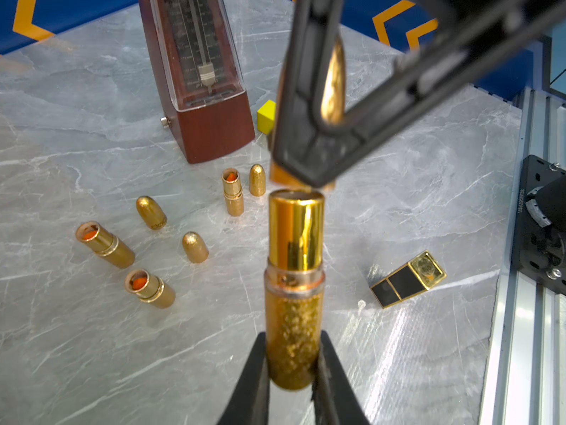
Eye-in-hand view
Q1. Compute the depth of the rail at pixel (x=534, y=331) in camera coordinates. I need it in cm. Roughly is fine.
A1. 24 cm.

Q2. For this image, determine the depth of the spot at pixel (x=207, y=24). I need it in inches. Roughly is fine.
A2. 8 in.

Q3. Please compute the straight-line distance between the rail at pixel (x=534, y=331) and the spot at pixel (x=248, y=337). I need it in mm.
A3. 293 mm.

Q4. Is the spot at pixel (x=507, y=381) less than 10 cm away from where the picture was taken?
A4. No.

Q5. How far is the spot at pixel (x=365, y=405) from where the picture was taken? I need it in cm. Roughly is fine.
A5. 20 cm.

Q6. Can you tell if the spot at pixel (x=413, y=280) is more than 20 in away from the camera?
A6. No.

